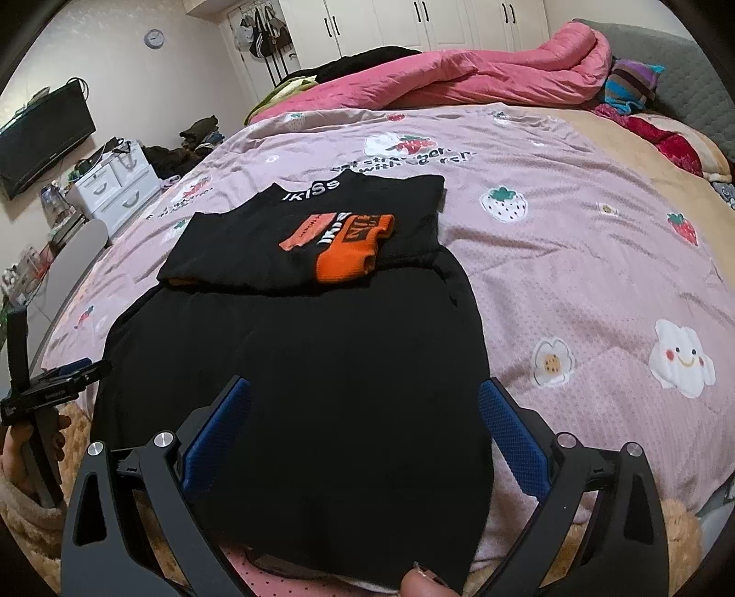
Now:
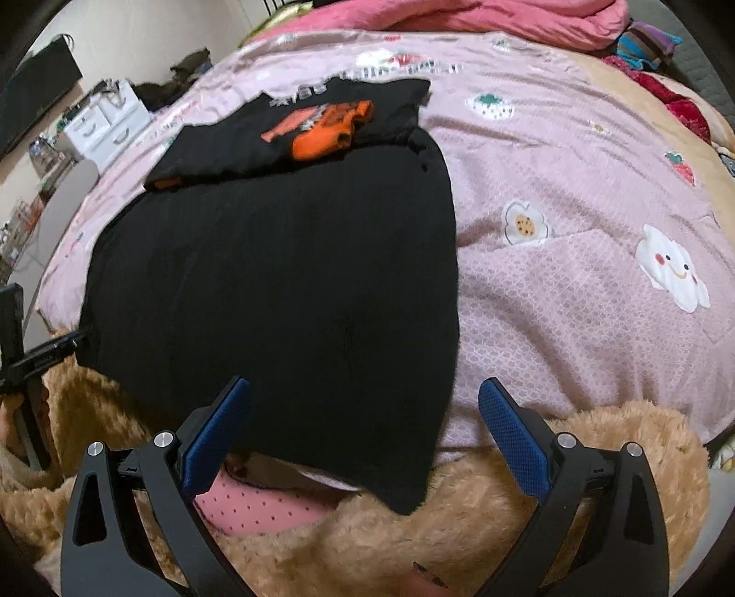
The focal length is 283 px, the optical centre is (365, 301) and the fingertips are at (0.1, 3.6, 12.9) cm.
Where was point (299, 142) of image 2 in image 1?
[322, 262]
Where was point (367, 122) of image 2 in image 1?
[389, 238]
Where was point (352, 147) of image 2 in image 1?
[376, 270]
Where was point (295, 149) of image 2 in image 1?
[318, 270]
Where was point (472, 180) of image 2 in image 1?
[500, 313]
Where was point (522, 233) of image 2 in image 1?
[548, 372]
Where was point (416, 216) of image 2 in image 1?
[452, 367]
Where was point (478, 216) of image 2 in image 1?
[510, 363]
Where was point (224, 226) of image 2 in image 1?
[251, 357]
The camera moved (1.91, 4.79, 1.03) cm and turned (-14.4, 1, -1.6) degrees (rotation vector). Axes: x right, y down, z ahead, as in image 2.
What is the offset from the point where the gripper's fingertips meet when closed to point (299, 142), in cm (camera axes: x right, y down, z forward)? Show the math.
Same point in image 1: (322, 262)
Lens distortion: too large to triangulate
Estimated depth ≈ 22.1 cm
Right of the camera ≈ -5.9 cm
Down from the camera ≈ -14.4 cm
From the fingertips = (right, down, depth) - fingertips = (-5.9, -14.4, 22.1) - (0.1, 3.6, 12.9) = (-6.0, -18.0, 9.2) cm
Would the fingertips close on that exact spot? no
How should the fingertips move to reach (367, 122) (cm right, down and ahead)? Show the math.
Same point in image 1: (389, 238)
Lens distortion: too large to triangulate
Estimated depth ≈ 22.6 cm
Right of the camera ≈ 0.2 cm
Down from the camera ≈ -16.8 cm
From the fingertips = (right, down, depth) - fingertips = (0.2, -16.8, 22.6) - (0.1, 3.6, 12.9) = (0.1, -20.4, 9.7) cm
Would the fingertips close on that exact spot? no
